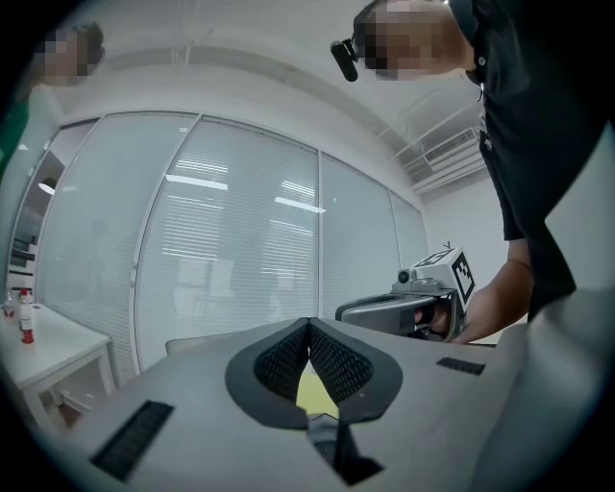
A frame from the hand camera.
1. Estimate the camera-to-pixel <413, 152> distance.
About 200.9 centimeters.
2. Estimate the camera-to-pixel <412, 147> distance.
About 191.7 centimeters.
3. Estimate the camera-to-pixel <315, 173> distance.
About 114.9 centimeters.
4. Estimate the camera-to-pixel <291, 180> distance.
About 102.5 centimeters.
